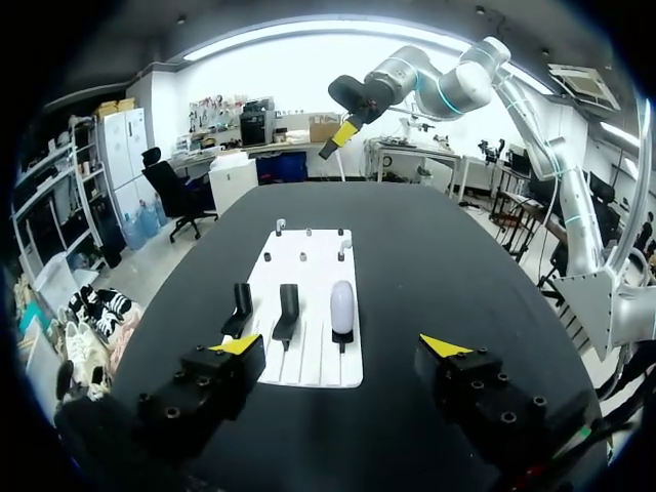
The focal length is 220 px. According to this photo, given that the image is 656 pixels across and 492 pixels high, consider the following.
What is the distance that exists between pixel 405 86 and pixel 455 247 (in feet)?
1.146

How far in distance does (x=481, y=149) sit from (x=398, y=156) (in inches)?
50.09

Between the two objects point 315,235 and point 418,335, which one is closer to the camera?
point 418,335

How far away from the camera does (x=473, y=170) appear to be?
2894mm

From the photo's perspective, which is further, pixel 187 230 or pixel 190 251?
pixel 187 230

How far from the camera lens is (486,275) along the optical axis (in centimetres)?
32.4

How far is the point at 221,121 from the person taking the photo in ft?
7.887

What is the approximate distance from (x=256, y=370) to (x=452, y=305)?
10.47 inches

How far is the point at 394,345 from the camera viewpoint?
0.741 ft

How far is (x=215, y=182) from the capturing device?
188.0 centimetres

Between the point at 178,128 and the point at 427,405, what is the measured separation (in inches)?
168.63

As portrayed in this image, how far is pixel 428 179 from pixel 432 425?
3.191m

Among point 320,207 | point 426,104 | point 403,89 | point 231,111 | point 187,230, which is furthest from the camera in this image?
point 231,111

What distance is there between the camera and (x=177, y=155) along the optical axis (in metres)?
2.206

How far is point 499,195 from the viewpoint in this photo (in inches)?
92.32

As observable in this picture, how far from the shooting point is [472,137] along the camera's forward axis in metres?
2.541

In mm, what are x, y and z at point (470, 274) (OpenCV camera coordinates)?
(222, 28, 329)

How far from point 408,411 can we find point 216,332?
0.240 meters

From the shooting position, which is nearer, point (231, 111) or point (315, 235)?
point (315, 235)

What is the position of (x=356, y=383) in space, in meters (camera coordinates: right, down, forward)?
(0.013, 0.122, 0.185)

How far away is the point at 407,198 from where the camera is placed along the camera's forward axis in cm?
61.0

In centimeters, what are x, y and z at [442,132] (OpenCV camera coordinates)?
(131.0, -165.7, 229.2)

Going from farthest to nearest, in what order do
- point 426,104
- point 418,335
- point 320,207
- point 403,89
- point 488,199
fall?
point 488,199, point 320,207, point 426,104, point 403,89, point 418,335
